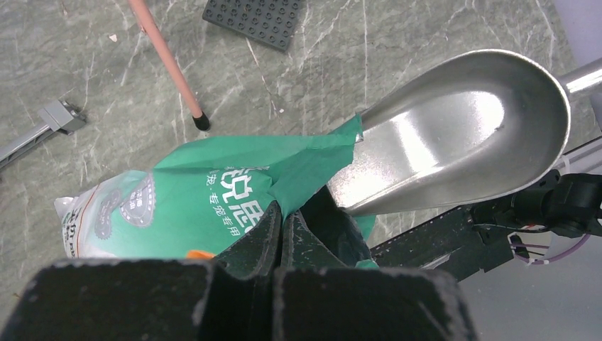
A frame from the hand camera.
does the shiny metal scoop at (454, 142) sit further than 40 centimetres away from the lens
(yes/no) No.
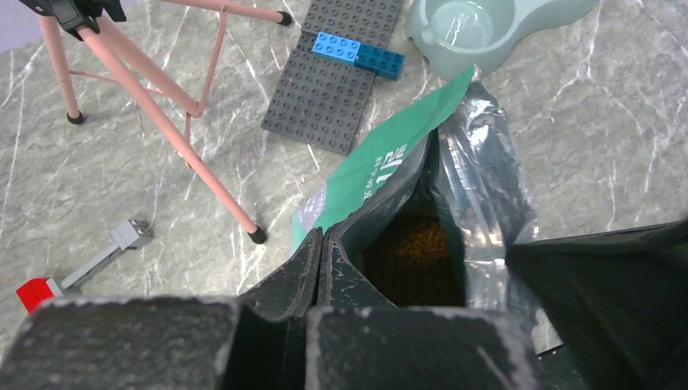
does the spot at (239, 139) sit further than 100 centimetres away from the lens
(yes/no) No.
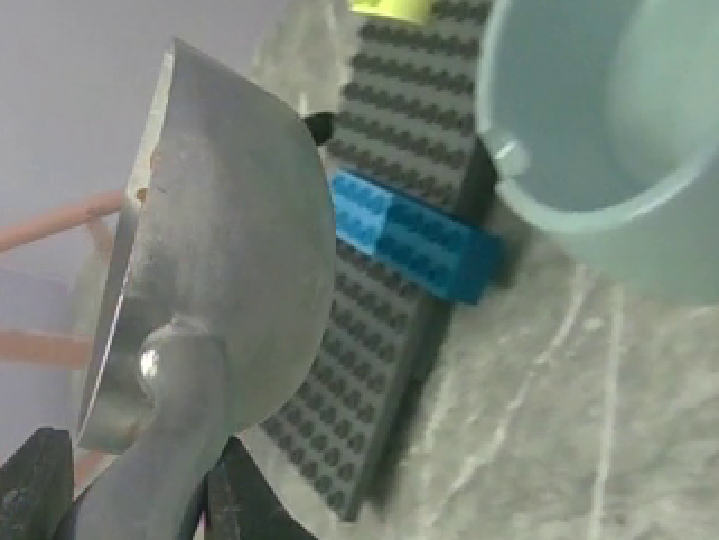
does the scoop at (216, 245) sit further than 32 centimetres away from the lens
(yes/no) No.
